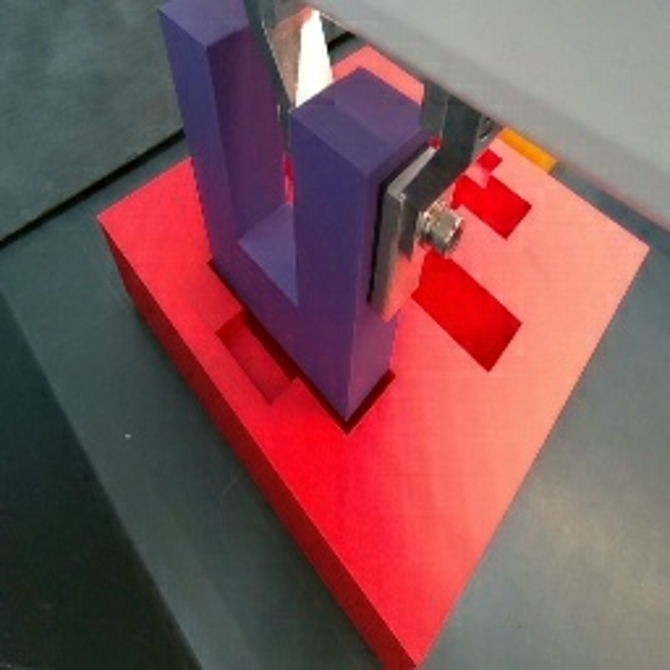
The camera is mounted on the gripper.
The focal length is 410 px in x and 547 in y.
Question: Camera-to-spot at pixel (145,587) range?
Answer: The spot at pixel (145,587) sits 18.7 centimeters from the camera.

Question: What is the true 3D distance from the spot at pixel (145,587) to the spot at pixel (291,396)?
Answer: The spot at pixel (145,587) and the spot at pixel (291,396) sit about 9.5 centimeters from each other.

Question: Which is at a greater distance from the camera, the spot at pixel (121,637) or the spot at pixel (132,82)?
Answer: Of the spot at pixel (121,637) and the spot at pixel (132,82), the more remote from the camera is the spot at pixel (132,82).

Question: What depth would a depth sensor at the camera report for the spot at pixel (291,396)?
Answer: From the viewpoint of this photo, the spot at pixel (291,396) is 18.5 centimeters away.

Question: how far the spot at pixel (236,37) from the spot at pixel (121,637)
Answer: The spot at pixel (121,637) lies at a distance from the spot at pixel (236,37) of about 17.0 centimeters.

